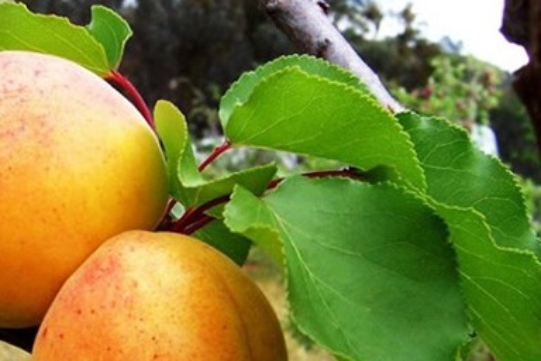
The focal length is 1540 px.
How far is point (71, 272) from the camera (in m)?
0.275
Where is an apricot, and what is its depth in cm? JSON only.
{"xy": [17, 182], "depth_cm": 26.7}
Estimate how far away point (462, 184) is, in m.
0.295
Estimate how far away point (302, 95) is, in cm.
26.9
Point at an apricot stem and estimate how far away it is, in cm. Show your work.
Pixel: (204, 219)
Edge pixels: (159, 227), (355, 171)
Apparent size = √((355 − 159)² + (227 − 171)²) = 204 px
Real size ≈ 3.8 cm
Distance from the camera = focal length × real size ÷ apparent size = 1540 × 3.8 ÷ 204 = 28.7 cm
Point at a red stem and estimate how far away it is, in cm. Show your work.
Pixel: (133, 95)
Edge pixels: (112, 71), (155, 127)
Apparent size = √((155 − 112)² + (127 − 71)²) = 71 px
Real size ≈ 1.4 cm
Distance from the camera = focal length × real size ÷ apparent size = 1540 × 1.4 ÷ 71 = 30.4 cm
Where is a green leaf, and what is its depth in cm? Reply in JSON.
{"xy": [368, 285], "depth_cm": 26.1}
